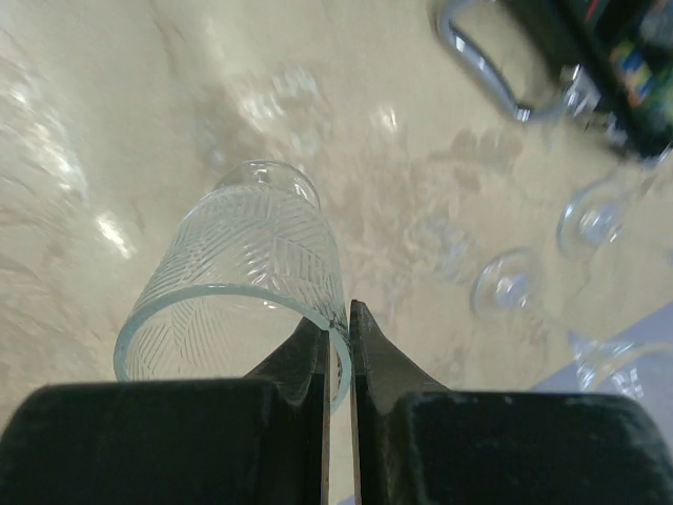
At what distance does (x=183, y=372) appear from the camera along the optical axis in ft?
0.468

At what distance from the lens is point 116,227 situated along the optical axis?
0.721ft

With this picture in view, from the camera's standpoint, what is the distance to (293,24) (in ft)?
0.667

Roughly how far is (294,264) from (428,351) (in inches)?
10.14

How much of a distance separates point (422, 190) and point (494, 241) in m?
0.085

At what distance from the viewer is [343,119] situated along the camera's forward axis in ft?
0.768

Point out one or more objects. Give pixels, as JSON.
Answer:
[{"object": "wine glass", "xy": [252, 274]}]

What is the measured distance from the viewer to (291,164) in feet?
0.776

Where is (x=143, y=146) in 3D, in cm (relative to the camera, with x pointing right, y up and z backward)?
(-10.1, 5.6, -20.6)

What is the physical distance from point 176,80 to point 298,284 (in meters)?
0.139

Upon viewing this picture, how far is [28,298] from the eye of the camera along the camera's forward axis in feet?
0.725

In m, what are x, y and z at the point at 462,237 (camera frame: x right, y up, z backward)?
(0.087, 0.016, -0.307)

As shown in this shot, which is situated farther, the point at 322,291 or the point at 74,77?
the point at 74,77

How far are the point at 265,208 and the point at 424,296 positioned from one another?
8.10 inches

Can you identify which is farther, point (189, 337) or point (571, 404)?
point (189, 337)

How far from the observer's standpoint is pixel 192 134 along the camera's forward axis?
211 mm

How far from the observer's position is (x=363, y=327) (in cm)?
11.1

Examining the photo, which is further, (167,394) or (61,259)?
(61,259)
